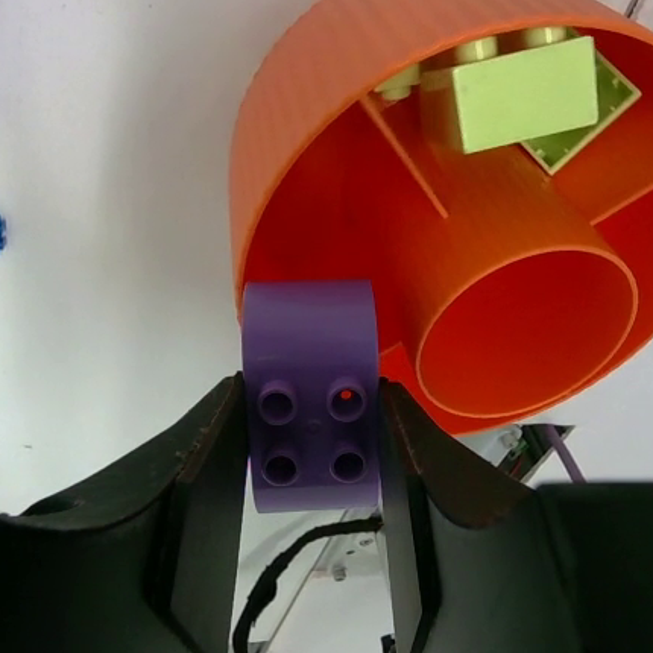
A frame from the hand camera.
* **the purple brick at pixel (310, 350) distance from fingertips:** 1.7 cm.
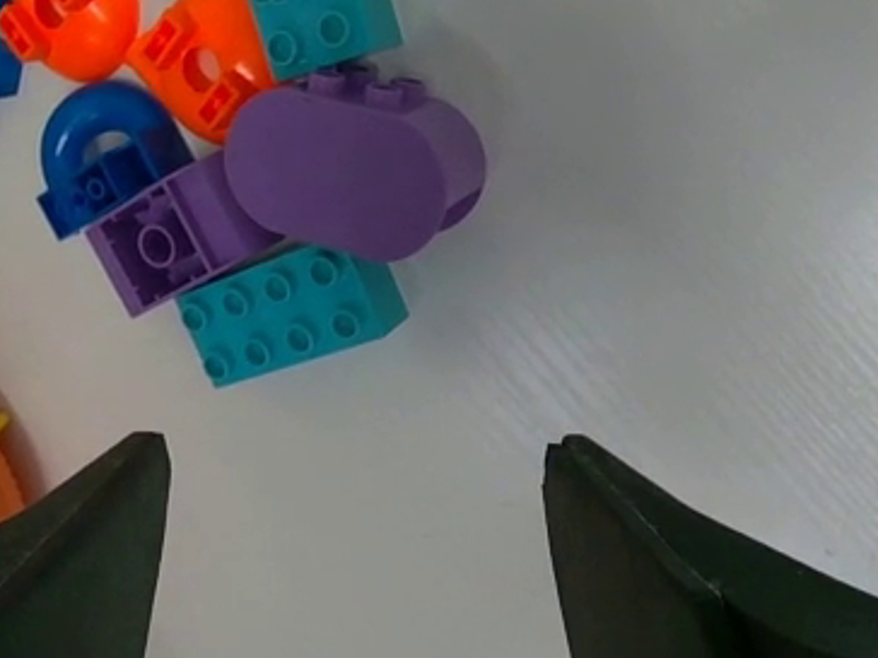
* **the teal brick at pixel (314, 302) distance from fingertips:** 12.4 cm.
